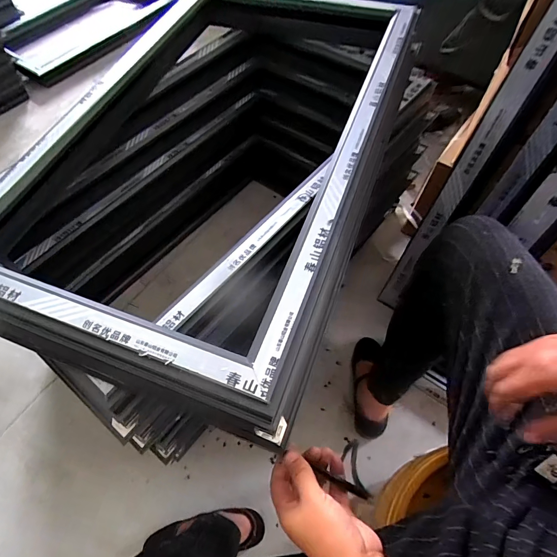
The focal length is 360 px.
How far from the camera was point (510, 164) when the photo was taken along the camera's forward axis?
798 millimetres

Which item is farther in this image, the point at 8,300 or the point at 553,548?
the point at 8,300

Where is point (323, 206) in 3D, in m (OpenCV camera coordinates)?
(0.054, -0.092, 0.491)

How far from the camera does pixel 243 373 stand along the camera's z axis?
356mm

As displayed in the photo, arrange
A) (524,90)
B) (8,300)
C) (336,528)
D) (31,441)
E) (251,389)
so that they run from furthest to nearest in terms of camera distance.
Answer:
(31,441)
(524,90)
(8,300)
(251,389)
(336,528)

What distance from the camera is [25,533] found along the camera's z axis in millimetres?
694

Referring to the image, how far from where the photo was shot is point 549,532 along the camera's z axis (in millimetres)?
313

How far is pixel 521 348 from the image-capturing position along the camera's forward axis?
36.5 centimetres

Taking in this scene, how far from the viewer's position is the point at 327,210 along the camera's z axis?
489 millimetres

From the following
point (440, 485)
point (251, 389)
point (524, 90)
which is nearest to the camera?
point (251, 389)

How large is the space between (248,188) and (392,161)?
51.7 centimetres

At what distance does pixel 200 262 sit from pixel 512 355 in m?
0.925

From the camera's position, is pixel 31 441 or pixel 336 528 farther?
pixel 31 441

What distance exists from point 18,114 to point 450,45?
1.715 meters

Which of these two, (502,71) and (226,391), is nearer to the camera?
(226,391)

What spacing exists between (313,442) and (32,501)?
0.677 m

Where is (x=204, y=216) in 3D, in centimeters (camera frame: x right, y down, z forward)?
(-25.2, -19.6, 117.2)

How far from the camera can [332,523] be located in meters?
0.295

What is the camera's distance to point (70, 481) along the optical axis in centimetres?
74.6

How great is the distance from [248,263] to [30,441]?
0.749 metres

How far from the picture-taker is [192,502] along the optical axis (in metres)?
0.725

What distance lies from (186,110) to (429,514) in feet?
3.057

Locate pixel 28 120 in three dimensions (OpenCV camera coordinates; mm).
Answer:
(-1096, -677, 1506)
